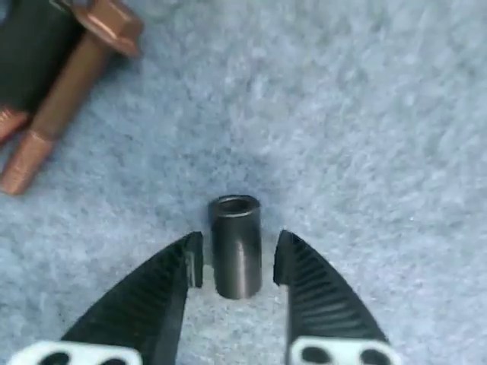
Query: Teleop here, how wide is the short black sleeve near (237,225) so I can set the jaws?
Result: Close to 1.7 centimetres.
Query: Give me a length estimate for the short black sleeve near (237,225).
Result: Estimated 3.6 centimetres.
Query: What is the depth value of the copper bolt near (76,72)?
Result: 10.0 centimetres or so.
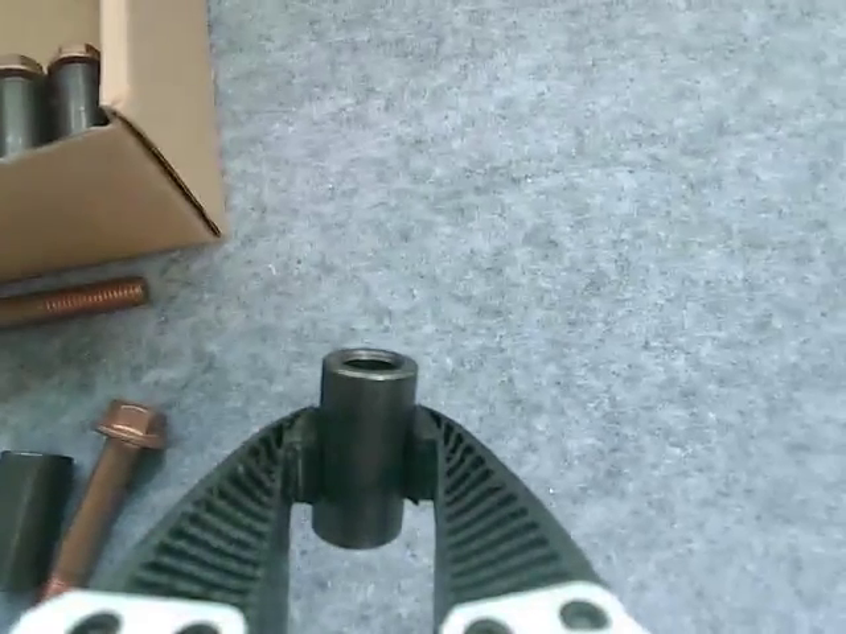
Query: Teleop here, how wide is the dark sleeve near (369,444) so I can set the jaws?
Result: Close to 1.7 centimetres.
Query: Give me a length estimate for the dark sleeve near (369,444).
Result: Estimated 4.0 centimetres.
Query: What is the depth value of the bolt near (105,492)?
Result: 16.1 centimetres or so.
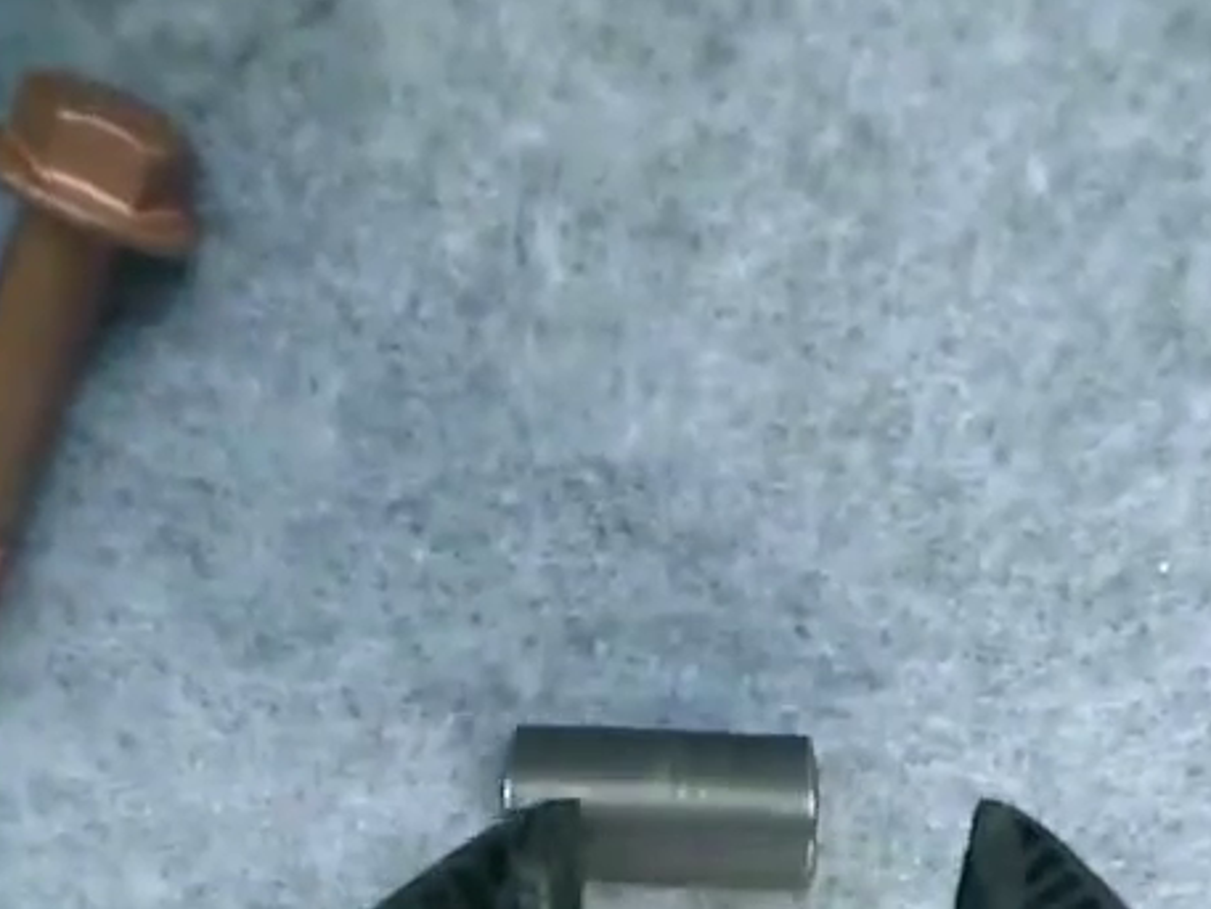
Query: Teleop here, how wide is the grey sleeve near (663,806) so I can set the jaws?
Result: Close to 1.8 centimetres.
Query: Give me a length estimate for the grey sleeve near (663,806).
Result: Estimated 3.6 centimetres.
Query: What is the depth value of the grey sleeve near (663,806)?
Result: 13.3 centimetres or so.
